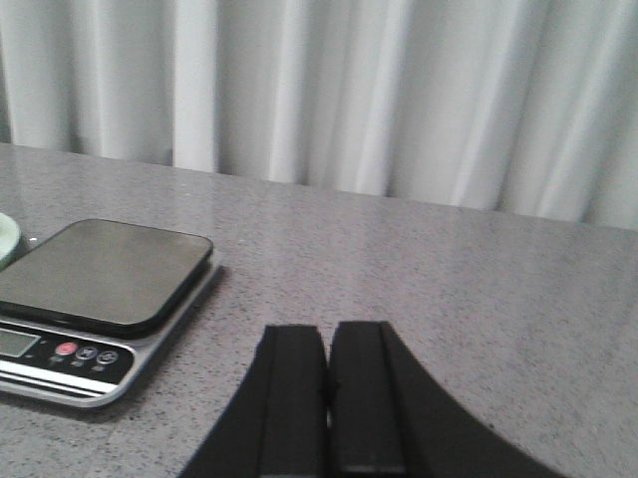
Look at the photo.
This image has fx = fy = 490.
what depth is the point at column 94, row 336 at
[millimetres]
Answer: About 345 millimetres
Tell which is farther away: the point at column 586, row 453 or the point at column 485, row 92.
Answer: The point at column 485, row 92
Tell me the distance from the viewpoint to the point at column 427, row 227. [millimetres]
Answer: About 628 millimetres
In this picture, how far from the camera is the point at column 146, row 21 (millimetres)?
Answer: About 684 millimetres
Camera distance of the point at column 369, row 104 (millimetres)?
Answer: About 684 millimetres
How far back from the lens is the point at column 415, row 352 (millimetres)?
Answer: About 400 millimetres
